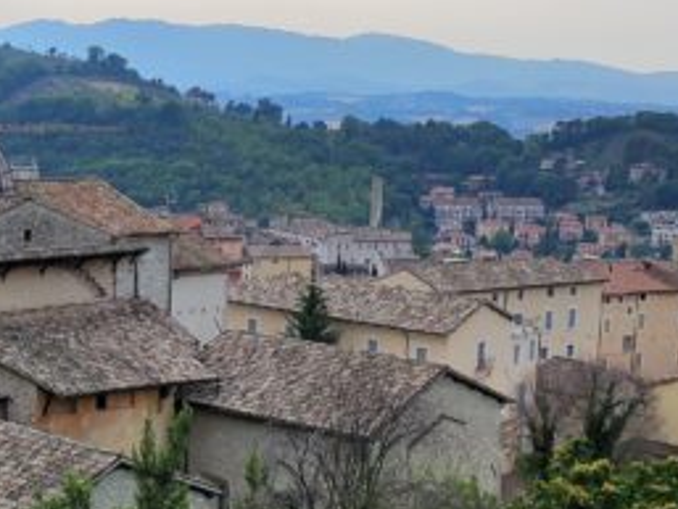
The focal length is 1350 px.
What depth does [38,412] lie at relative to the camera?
25890 millimetres

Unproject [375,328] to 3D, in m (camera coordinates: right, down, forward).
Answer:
(1.36, 2.87, 53.15)

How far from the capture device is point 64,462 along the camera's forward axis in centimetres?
2155

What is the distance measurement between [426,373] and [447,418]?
103 cm

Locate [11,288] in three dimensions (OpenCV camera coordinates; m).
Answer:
(-7.12, 0.75, 28.83)

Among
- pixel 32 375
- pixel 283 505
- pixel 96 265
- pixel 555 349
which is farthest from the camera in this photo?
pixel 555 349

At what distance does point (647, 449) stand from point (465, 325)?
800 cm

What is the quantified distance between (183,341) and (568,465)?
27.8 ft

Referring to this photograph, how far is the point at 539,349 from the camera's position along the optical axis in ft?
210

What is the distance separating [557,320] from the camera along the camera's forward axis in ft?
229

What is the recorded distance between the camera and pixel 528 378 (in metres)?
57.7

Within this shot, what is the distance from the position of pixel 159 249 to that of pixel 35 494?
13296 millimetres

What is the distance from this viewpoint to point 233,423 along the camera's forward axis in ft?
92.9

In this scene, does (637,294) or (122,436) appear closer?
(122,436)

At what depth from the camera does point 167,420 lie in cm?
2819

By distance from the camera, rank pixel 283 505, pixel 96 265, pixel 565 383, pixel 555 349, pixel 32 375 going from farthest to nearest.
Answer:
pixel 555 349 > pixel 565 383 > pixel 96 265 > pixel 32 375 > pixel 283 505

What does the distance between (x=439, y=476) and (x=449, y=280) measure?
37604mm

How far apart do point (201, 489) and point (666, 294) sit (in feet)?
182

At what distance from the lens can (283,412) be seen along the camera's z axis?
27.7m

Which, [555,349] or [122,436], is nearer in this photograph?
[122,436]

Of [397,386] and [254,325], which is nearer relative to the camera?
[397,386]

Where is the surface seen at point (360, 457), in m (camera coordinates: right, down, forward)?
(0.37, 3.88, 26.11)

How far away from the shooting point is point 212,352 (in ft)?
101
